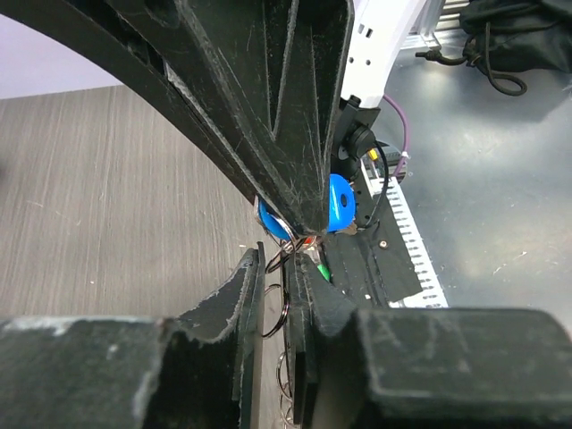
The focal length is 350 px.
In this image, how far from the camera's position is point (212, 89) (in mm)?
92

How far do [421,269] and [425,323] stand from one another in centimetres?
43.6

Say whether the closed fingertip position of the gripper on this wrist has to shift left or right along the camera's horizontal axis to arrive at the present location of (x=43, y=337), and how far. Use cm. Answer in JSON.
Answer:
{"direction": "left", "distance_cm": 1.9}

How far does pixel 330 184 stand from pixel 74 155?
54.5cm

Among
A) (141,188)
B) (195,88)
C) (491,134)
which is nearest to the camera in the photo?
(195,88)

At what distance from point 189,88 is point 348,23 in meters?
0.058

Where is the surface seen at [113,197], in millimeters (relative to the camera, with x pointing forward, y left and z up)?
(502, 248, 26)

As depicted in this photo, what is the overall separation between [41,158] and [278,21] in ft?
1.901

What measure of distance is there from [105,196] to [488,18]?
0.684 m

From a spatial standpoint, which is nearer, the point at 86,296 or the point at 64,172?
the point at 86,296

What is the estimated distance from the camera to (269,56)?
10.7 centimetres

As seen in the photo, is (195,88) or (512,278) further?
(512,278)

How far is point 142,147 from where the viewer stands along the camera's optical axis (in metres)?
0.548

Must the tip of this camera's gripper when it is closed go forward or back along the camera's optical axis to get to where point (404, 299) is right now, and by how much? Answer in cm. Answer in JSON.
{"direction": "forward", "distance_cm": 27.0}

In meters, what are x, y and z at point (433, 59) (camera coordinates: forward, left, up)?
(0.627, -0.263, 0.283)

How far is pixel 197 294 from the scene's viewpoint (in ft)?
1.407

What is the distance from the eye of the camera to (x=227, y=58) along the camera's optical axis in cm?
9.7

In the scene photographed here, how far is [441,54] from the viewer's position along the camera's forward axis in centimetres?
62.3

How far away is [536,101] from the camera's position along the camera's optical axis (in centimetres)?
57.8

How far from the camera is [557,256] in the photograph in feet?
1.452

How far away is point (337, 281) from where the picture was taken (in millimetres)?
433

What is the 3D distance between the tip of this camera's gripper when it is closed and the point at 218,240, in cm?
32.7

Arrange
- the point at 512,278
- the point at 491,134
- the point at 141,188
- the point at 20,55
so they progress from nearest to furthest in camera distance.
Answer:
the point at 512,278, the point at 141,188, the point at 491,134, the point at 20,55

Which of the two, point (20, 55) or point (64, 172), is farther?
point (20, 55)

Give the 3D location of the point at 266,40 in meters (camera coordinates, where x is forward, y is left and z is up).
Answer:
(0.107, 0.006, 0.054)

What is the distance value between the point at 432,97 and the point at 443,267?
0.306m

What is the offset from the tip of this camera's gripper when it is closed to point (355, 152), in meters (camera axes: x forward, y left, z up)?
(0.254, -0.082, 0.092)
